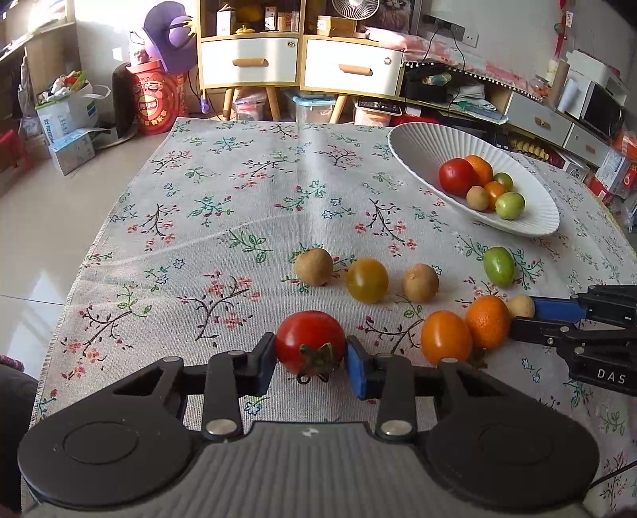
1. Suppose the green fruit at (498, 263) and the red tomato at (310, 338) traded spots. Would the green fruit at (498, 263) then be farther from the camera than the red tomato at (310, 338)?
no
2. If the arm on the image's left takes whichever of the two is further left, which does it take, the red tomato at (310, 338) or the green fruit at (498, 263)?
the red tomato
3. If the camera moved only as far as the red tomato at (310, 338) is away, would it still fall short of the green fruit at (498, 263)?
yes
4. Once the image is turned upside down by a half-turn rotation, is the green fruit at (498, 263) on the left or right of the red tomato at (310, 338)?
left
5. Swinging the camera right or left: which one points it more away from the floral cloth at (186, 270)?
right
